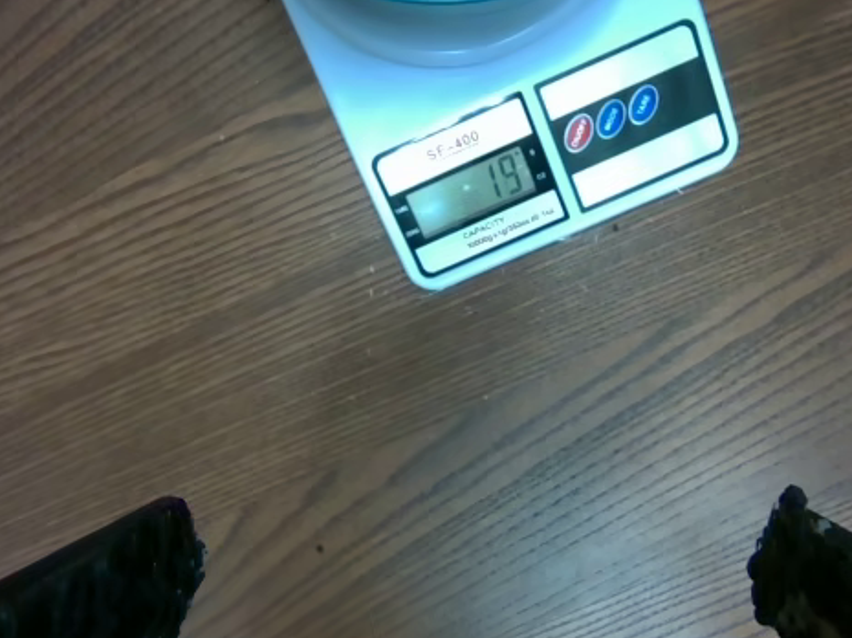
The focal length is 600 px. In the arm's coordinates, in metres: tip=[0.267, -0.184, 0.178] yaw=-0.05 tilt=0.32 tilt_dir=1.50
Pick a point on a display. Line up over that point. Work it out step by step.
Display: pixel (493, 182)
Going straight down, the gripper lands at: (486, 339)
Offset right in the image ≈ 0.002 m
Offset up in the image ≈ 0.071 m
Image right, in the arm's axes = (cos(yaw), sin(yaw)) = (cos(-0.05), sin(-0.05)) = (0.999, -0.050)
Image up, in the arm's axes = (-sin(yaw), cos(yaw)) = (0.050, 0.999)
Move = offset right × image right + offset up × image up = 0.002 × (0.999, -0.050) + 0.071 × (0.050, 0.999) = (0.006, 0.071) m
New position = tip + move = (0.267, -0.184) + (0.006, 0.071) = (0.273, -0.113) m
Length of the move = √(0.006² + 0.071²) = 0.071 m
Lined up before the move (within 0.02 m)? 0.071 ≥ 0.02, so no
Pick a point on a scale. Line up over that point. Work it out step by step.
Scale: pixel (530, 103)
Going straight down, the gripper lands at: (486, 339)
Offset right in the image ≈ 0.017 m
Offset up in the image ≈ 0.102 m
Image right, in the arm's axes = (cos(yaw), sin(yaw)) = (cos(-0.05), sin(-0.05)) = (0.999, -0.050)
Image up, in the arm's axes = (-sin(yaw), cos(yaw)) = (0.050, 0.999)
Move = offset right × image right + offset up × image up = 0.017 × (0.999, -0.050) + 0.102 × (0.050, 0.999) = (0.022, 0.101) m
New position = tip + move = (0.267, -0.184) + (0.022, 0.101) = (0.289, -0.083) m
Length of the move = √(0.022² + 0.101²) = 0.103 m
Lined up before the move (within 0.02 m)? 0.103 ≥ 0.02, so no
